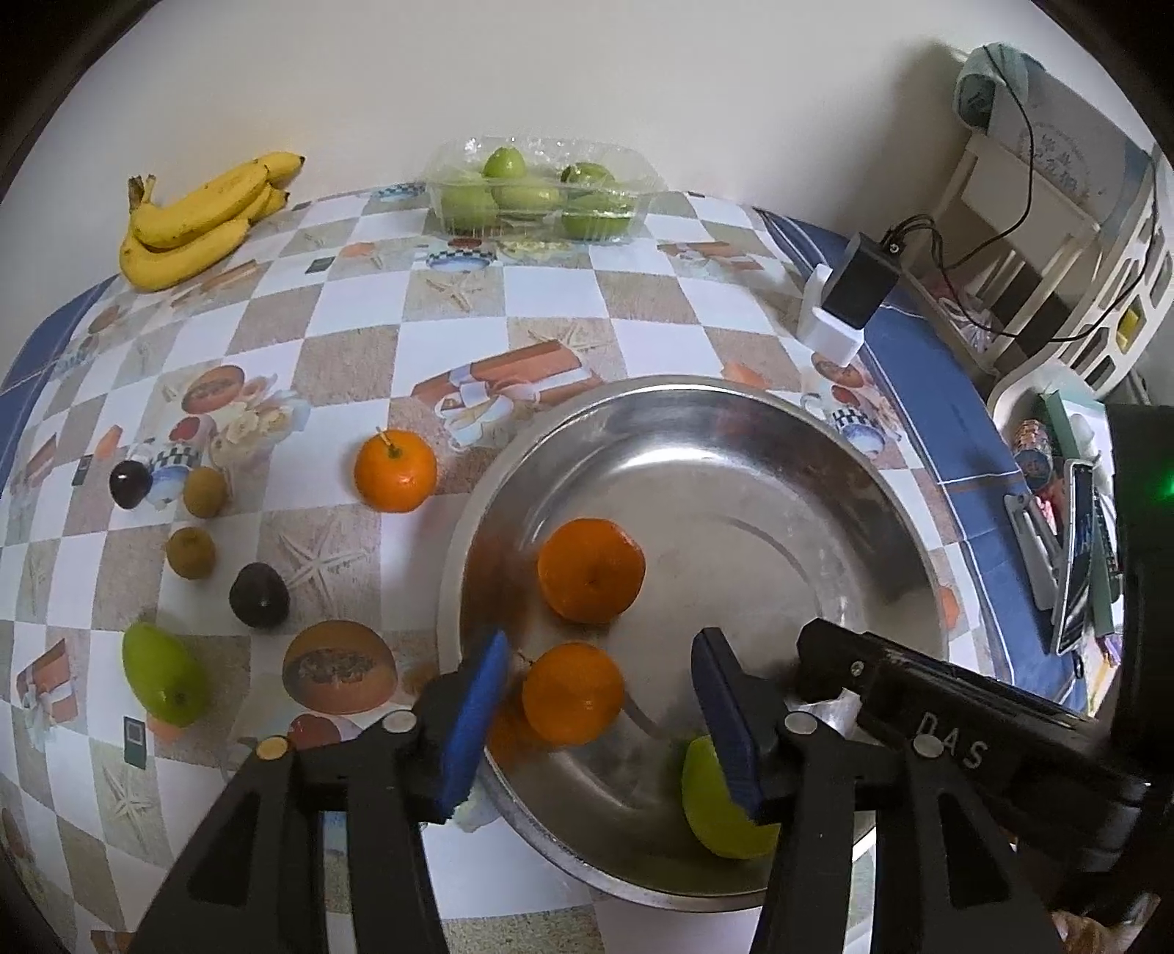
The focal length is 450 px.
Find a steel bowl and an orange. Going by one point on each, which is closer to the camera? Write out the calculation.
Steel bowl: at (764, 525), depth: about 21.9 cm
Orange: at (588, 564), depth: about 16.1 cm
Compare the depths: 16.1 < 21.9
Closer: orange
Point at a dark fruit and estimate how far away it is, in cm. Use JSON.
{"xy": [258, 597], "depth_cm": 14.3}
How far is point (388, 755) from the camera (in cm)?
6.5
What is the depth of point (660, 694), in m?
0.175
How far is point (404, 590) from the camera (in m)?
0.176
